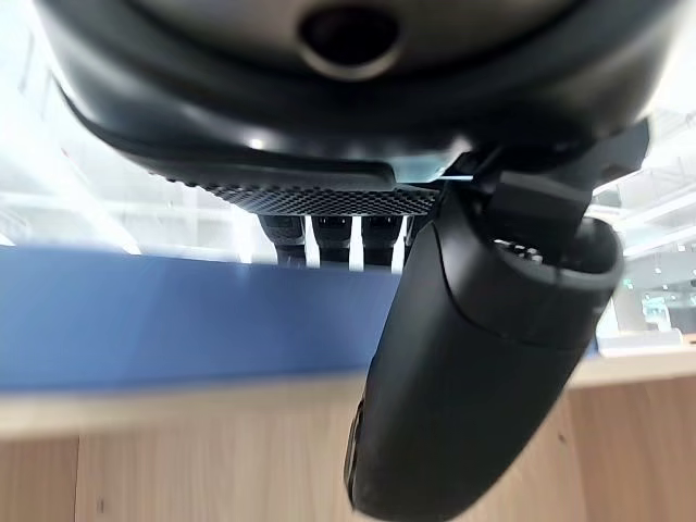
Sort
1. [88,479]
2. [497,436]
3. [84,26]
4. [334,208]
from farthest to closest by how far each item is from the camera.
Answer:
[88,479] → [334,208] → [497,436] → [84,26]

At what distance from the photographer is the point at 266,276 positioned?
10.7cm

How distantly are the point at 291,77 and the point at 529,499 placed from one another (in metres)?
0.462

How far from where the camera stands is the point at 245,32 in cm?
4.2

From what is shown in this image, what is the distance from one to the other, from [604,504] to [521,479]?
0.091 m

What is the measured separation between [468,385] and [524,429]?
18 millimetres

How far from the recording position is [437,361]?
6.4cm

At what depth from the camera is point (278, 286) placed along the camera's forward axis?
0.107 m

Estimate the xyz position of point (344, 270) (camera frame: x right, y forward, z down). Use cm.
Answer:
(-0.7, 11.6, -0.1)

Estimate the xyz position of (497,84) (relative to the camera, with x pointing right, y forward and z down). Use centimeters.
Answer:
(1.9, 4.6, -2.7)

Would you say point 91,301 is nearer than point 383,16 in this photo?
No

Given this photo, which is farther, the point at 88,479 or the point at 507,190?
the point at 88,479

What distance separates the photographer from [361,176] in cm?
6.1

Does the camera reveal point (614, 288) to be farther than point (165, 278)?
No

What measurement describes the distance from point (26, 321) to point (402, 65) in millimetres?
114

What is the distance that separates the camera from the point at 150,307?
0.314ft

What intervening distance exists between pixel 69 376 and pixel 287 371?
5.9cm

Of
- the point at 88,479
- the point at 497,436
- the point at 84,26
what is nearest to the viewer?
the point at 84,26

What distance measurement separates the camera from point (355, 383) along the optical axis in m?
0.101

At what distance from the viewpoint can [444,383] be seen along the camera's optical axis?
0.215 feet

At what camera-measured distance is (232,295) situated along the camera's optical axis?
0.333ft

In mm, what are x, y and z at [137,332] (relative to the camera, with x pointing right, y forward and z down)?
(-64, 95, 17)
